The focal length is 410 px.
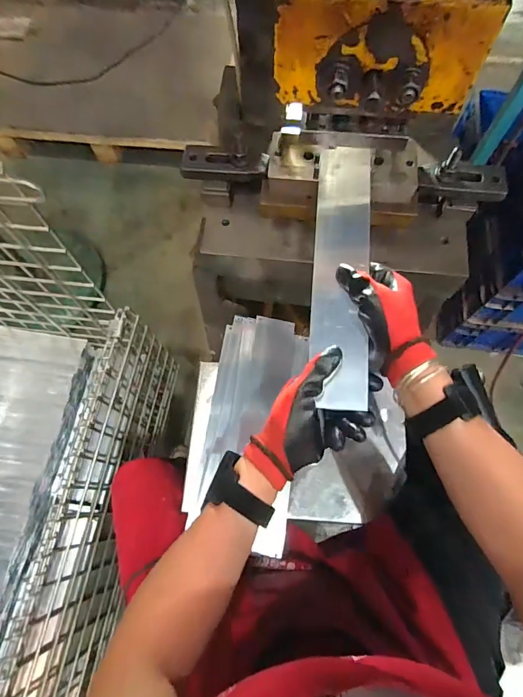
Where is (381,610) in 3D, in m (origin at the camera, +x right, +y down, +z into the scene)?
(0.135, 0.293, 0.456)

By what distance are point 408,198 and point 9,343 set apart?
3.216 feet

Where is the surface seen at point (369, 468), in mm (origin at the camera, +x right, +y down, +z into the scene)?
(159, 177, 600)

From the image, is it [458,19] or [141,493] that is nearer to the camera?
[458,19]

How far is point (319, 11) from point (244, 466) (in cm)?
38.2

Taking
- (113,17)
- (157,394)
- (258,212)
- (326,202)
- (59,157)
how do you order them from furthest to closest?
(113,17) → (59,157) → (157,394) → (258,212) → (326,202)

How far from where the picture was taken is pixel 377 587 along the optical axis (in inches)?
19.02

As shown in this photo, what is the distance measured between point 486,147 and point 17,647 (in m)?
1.252

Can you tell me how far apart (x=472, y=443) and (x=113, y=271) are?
1.239 metres

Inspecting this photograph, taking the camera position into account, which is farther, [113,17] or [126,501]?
[113,17]

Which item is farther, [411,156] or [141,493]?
[141,493]

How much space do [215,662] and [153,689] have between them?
0.130 metres

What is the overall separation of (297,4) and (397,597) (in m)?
0.580

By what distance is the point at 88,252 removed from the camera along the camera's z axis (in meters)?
1.311

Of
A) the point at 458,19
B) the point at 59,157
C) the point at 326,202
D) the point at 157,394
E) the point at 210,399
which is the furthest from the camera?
the point at 59,157

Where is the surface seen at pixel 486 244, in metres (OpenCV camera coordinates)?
(0.532, -0.246, 0.962)

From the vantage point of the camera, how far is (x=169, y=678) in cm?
32.3

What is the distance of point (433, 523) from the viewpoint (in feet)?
1.665

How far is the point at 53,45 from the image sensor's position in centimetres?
153.3

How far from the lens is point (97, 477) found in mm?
770

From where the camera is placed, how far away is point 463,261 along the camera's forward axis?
0.545 meters

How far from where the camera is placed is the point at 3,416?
1053mm

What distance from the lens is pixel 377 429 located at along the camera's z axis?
615mm
